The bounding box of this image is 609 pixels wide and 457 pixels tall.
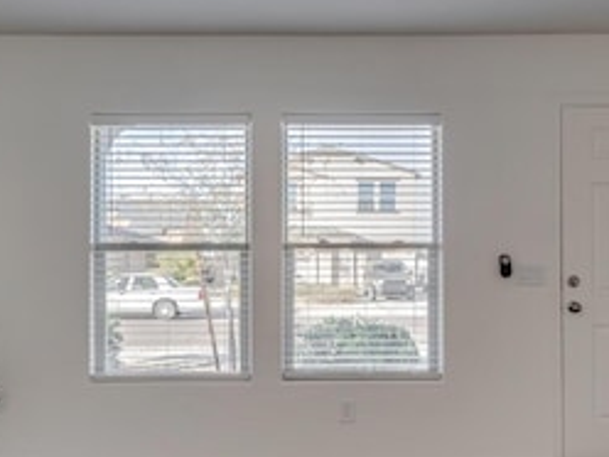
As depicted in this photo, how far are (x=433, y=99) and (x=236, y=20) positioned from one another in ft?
3.96

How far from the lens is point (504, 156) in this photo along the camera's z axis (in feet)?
14.1

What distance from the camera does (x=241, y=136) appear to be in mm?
4218

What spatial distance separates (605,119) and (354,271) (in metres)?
1.68

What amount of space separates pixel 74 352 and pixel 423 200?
2.20m

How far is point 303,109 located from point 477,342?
5.49ft

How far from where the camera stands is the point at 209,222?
4.17 metres

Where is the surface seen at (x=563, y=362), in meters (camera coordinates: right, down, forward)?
(1.48, 0.78, 4.24)

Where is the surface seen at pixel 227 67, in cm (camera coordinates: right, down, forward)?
(-46, -91, 421)

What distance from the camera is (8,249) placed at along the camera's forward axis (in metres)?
4.05

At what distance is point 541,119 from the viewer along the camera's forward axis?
14.2ft

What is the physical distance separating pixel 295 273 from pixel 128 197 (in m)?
1.06

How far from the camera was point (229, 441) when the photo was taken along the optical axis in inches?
160

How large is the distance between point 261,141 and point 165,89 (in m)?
0.63

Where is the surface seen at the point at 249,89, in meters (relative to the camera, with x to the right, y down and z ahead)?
(-0.33, -0.79, 4.21)

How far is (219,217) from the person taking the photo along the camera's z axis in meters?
4.18

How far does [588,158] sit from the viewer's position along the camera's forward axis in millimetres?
4325

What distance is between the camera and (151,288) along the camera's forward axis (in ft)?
13.5
